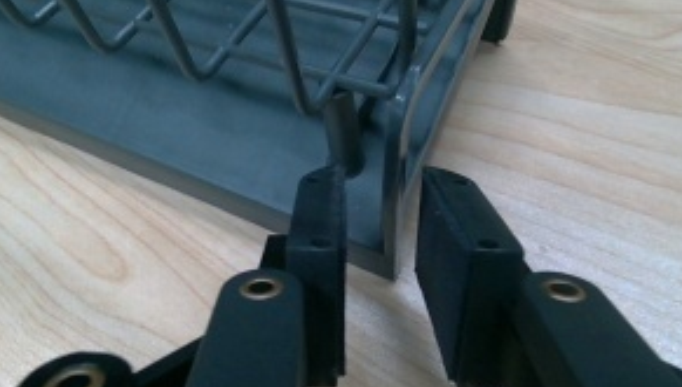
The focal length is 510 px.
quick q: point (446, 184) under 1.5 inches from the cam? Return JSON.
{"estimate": false}
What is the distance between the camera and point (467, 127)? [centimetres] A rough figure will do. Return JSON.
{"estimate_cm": 15}
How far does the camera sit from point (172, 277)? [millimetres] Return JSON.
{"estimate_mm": 136}
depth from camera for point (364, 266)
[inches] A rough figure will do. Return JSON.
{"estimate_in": 5}
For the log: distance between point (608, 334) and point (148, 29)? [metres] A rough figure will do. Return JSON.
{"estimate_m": 0.15}
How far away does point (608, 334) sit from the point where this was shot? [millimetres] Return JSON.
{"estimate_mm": 61}
